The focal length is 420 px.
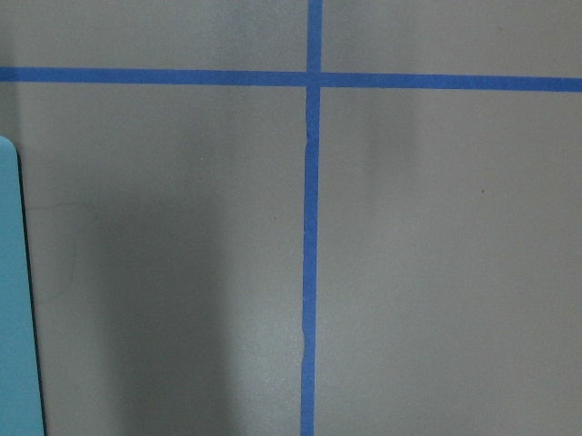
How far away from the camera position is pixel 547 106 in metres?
0.30

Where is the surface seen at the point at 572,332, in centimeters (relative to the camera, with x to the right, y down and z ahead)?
(21.6, 8.9, 32.0)

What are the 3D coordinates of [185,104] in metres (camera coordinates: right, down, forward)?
(-0.075, -0.079, 0.296)

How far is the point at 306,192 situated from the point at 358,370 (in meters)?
0.14

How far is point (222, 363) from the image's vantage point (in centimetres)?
31.3

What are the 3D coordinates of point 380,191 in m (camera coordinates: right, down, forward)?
(0.065, -0.018, 0.306)

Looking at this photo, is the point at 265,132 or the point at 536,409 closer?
the point at 265,132

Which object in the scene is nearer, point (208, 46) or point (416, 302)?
point (208, 46)

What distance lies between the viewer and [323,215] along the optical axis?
12.06 inches

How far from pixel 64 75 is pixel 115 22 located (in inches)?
2.05

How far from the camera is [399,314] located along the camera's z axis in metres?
0.31

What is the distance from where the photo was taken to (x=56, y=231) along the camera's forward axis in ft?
0.99

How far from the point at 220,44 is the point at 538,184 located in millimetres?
252

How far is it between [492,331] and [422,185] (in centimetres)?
12.5

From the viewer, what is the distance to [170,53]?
0.29 m

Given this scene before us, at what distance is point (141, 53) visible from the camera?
0.959 feet

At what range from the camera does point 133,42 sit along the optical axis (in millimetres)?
292

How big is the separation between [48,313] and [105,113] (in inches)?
5.96

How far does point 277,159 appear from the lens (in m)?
0.30

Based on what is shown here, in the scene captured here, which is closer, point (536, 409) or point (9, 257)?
point (9, 257)

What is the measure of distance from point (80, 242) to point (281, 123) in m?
0.17
